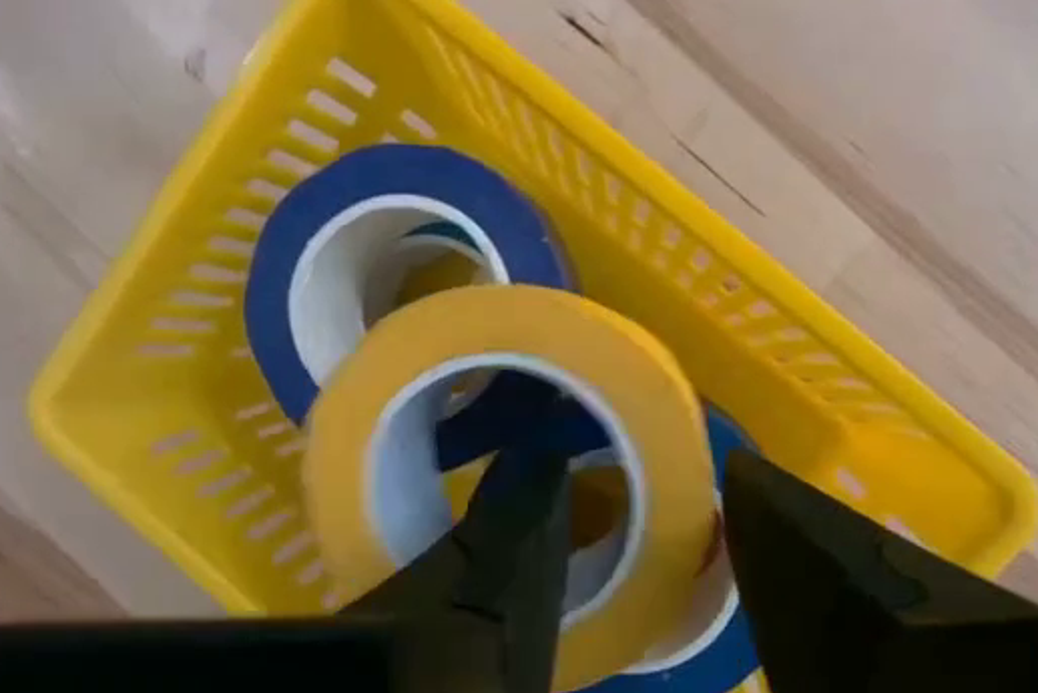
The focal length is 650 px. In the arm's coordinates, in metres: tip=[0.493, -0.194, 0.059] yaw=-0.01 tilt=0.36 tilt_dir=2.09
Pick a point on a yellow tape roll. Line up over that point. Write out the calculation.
Yellow tape roll: at (533, 330)
Going straight down, the gripper lands at: (653, 474)
Offset right in the picture ≈ -0.015 m
Offset up in the picture ≈ 0.024 m
Picture right, in the arm's axes = (cos(yaw), sin(yaw)) = (cos(-0.01), sin(-0.01)) = (1.000, -0.010)
Picture up, in the arm's axes = (-sin(yaw), cos(yaw)) = (0.010, 1.000)
Move = offset right · picture right + offset up · picture up = -0.015 · (1.000, -0.010) + 0.024 · (0.010, 1.000) = (-0.015, 0.024) m
Goal = tip + move = (0.493, -0.194) + (-0.015, 0.024) = (0.478, -0.170) m
Distance to move = √((-0.015)² + 0.024²) = 0.028 m
Lined up before the move (within 0.02 m)? 0.028 ≥ 0.02, so no
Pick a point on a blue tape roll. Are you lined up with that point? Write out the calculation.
Blue tape roll: at (390, 179)
Going straight down, the gripper lands at: (653, 474)
Offset right in the picture ≈ -0.048 m
Offset up in the picture ≈ 0.051 m
Picture right, in the arm's axes = (cos(yaw), sin(yaw)) = (cos(-0.01), sin(-0.01)) = (1.000, -0.010)
Picture up, in the arm's axes = (-sin(yaw), cos(yaw)) = (0.010, 1.000)
Move = offset right · picture right + offset up · picture up = -0.048 · (1.000, -0.010) + 0.051 · (0.010, 1.000) = (-0.047, 0.051) m
Goal = tip + move = (0.493, -0.194) + (-0.047, 0.051) = (0.446, -0.143) m
Distance to move = √((-0.047)² + 0.051²) = 0.069 m
Lined up (within 0.02 m)? 0.069 ≥ 0.02, so no
